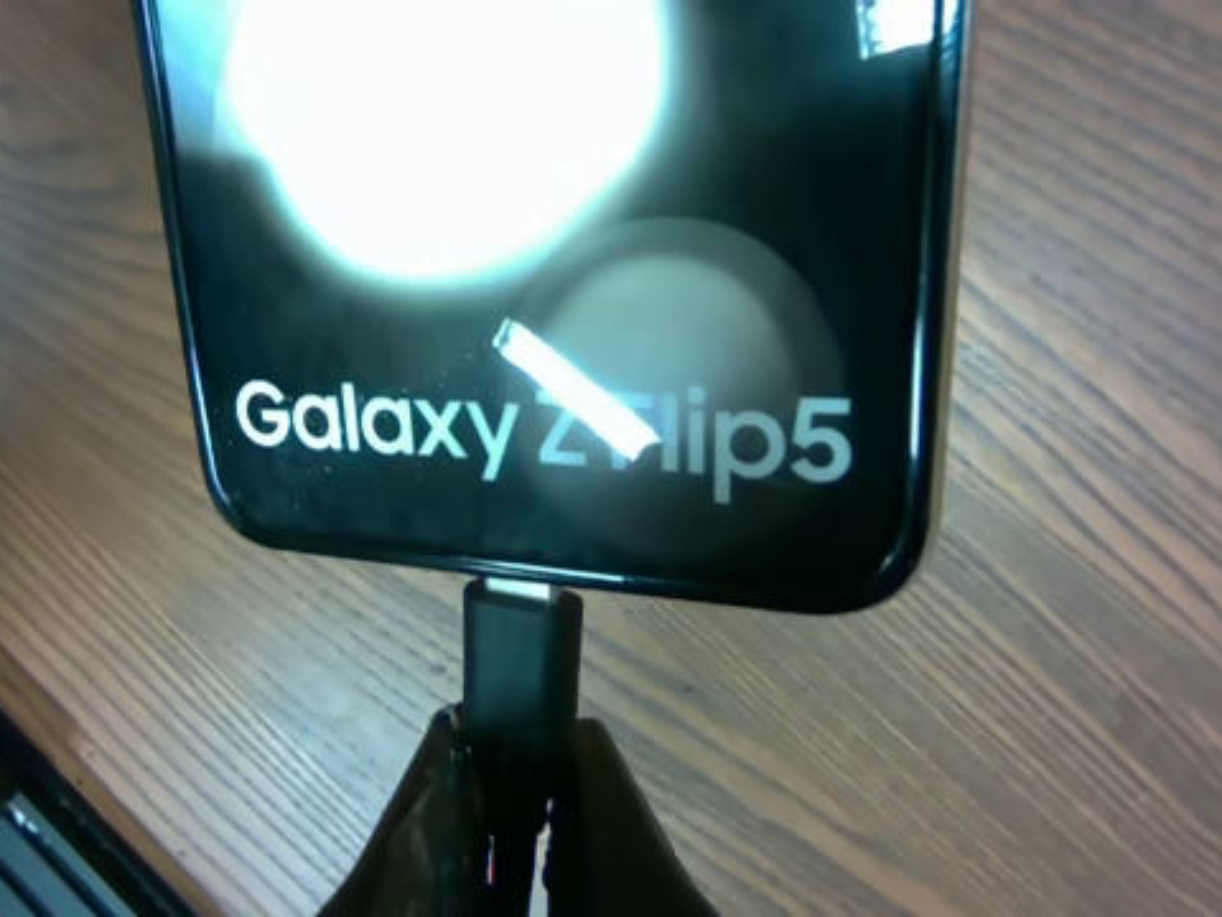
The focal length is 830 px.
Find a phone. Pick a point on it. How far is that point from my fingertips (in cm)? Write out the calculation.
Where the fingertips would meet: at (543, 758), depth ≈ 9.5 cm
Phone: at (561, 220), depth ≈ 6.9 cm
Forward = object depth − fingertip depth = 6.9 − 9.5 = -2.6 cm
Right of the fingertips ≈ 0.2 cm
Down from the fingertips ≈ -5.4 cm
Total distance = √(forward² + right² + down²) = √((-2.6)² + 0.2² + (-5.4)²) = 6.0 cm
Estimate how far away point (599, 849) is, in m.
0.064
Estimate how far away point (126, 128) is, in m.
0.320
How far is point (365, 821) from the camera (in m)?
0.307
